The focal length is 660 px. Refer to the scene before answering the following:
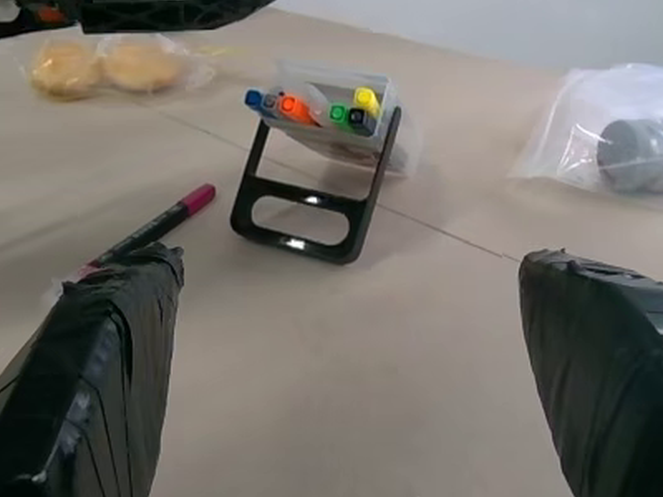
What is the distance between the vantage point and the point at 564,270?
91 millimetres

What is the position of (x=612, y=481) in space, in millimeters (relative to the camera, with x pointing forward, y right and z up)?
(75, 31, -25)

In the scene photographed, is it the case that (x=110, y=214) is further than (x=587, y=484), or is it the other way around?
(x=110, y=214)

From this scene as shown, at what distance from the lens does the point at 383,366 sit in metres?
0.284

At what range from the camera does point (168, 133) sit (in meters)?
0.494

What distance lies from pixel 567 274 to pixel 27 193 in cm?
37.9

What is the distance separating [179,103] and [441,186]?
0.820 feet

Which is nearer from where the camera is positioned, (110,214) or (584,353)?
(584,353)

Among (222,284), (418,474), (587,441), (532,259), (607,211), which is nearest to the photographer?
(587,441)

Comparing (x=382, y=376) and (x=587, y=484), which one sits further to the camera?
(x=382, y=376)

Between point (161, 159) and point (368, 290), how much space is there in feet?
0.655

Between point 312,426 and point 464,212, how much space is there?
19.9cm

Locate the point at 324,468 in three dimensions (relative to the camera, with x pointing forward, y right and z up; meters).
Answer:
(0.237, -0.003, -0.078)

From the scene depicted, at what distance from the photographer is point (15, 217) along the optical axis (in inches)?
14.51

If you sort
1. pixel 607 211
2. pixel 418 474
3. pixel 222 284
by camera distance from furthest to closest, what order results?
pixel 607 211 → pixel 222 284 → pixel 418 474

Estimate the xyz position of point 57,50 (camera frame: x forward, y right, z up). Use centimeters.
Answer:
(54.7, -24.0, 17.4)

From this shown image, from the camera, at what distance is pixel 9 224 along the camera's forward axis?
1.185 feet

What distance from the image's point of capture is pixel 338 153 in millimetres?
395

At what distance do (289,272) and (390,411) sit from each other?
0.106 m

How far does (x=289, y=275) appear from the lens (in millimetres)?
340

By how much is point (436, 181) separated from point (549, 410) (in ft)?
1.173

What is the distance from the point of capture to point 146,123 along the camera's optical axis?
1.674 feet

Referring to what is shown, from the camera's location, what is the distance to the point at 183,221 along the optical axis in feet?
1.247
